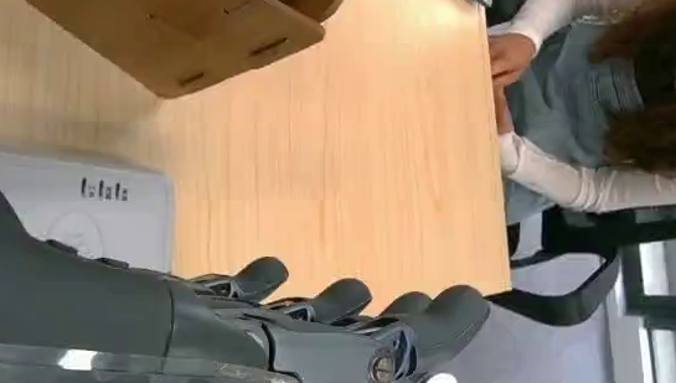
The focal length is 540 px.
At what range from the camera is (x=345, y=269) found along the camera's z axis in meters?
0.414

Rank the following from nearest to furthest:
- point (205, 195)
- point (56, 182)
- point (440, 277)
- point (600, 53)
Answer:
point (56, 182), point (205, 195), point (440, 277), point (600, 53)

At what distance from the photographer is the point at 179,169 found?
0.318m

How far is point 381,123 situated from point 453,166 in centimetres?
11.9

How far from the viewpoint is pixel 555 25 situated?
833mm

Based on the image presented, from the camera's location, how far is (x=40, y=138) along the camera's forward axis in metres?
0.262

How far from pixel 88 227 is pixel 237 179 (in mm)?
116

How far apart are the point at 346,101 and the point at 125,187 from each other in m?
0.221

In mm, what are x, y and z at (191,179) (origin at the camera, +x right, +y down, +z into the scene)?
(-88, -8, 324)

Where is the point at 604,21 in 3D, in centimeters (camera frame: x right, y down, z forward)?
(43.1, -27.5, 84.5)

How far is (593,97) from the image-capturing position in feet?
2.795

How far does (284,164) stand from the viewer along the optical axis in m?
0.381

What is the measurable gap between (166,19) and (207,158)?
10.9cm

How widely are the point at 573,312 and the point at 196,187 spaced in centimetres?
77.2

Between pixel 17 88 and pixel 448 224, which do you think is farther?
pixel 448 224

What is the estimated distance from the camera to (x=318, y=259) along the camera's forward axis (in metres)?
0.394

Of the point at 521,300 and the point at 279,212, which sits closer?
the point at 279,212

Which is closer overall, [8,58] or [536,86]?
[8,58]

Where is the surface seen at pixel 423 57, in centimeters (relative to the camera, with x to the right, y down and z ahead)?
(8.6, -13.5, 53.3)

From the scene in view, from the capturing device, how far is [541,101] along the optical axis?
0.913 m

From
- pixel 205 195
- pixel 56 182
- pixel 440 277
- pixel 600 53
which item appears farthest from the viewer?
pixel 600 53

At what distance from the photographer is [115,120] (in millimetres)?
292

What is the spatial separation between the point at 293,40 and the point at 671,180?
0.815m
